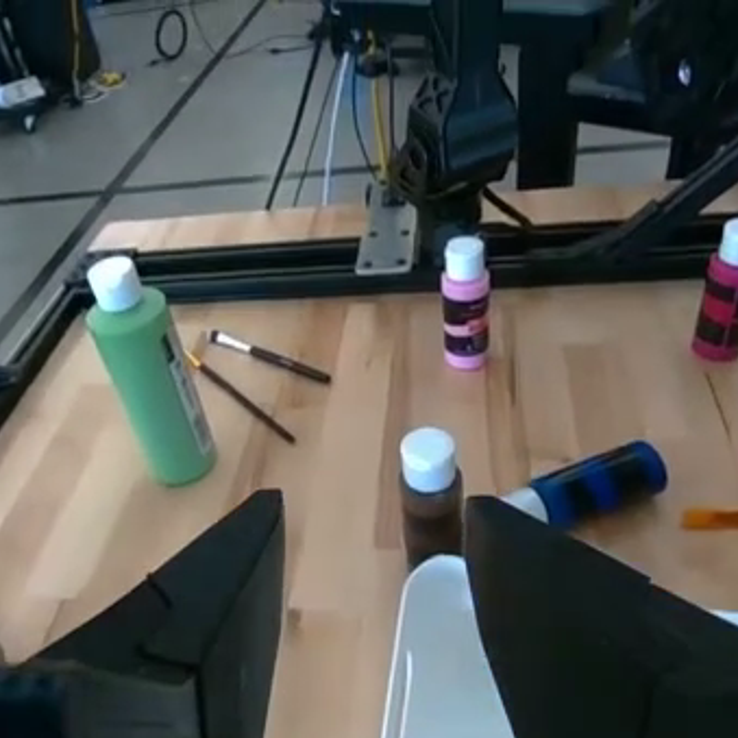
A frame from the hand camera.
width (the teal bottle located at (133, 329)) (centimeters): 4.6
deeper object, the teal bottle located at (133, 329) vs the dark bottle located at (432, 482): teal bottle
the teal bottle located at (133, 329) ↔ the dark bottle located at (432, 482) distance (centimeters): 19.2
